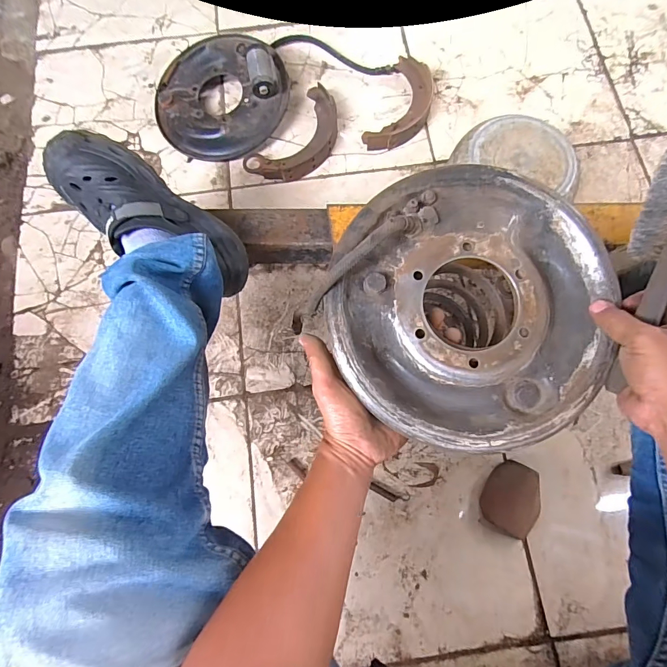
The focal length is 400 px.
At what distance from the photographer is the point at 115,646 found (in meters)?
0.237

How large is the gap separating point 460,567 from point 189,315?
20.82 inches

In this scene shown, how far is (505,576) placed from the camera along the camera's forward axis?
585 millimetres

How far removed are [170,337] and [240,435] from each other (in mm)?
296

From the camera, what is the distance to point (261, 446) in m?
0.644

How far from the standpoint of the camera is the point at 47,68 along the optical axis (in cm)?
82.9

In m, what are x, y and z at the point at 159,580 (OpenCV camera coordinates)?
(-0.116, 0.165, 0.266)

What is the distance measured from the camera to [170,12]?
0.858 metres

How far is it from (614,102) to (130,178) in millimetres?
910

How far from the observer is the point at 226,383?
675 millimetres

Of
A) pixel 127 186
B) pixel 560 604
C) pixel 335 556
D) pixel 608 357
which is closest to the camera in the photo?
pixel 335 556

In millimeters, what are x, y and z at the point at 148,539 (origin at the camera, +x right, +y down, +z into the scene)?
(-127, 141, 272)

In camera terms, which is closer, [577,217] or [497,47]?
[577,217]

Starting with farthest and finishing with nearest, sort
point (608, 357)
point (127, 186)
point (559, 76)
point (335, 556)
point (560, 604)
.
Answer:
point (559, 76) > point (560, 604) > point (127, 186) > point (608, 357) > point (335, 556)

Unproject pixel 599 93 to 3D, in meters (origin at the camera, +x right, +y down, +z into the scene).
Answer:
(0.537, -0.486, 0.803)

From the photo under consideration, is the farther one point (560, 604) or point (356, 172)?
point (356, 172)

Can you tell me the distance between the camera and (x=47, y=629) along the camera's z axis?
0.226 m

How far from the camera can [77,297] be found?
717 mm

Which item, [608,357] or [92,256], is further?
[92,256]

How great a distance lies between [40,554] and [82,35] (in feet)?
3.424

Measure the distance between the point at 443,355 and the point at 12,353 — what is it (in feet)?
2.394

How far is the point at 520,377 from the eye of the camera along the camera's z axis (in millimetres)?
380

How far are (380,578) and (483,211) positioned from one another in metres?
0.528
